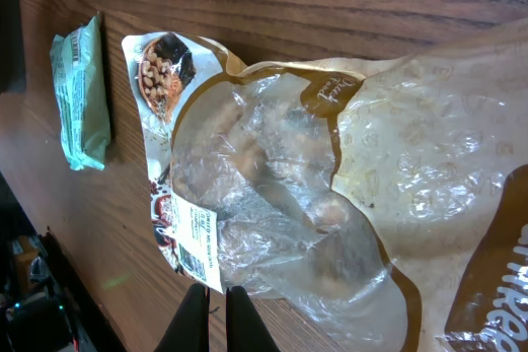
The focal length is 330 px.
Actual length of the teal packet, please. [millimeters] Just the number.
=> 110
